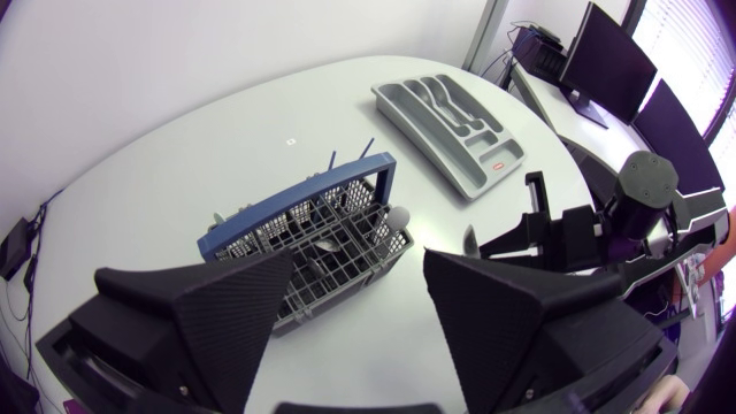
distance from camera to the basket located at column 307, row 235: 29.6 cm.
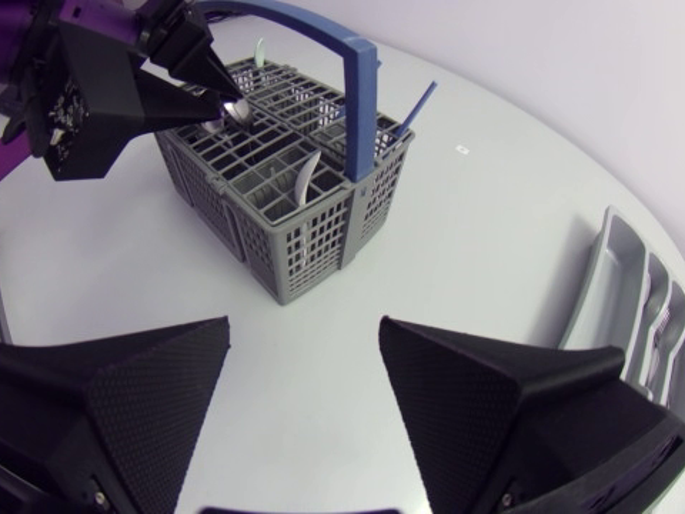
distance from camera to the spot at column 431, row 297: 30.2 cm.
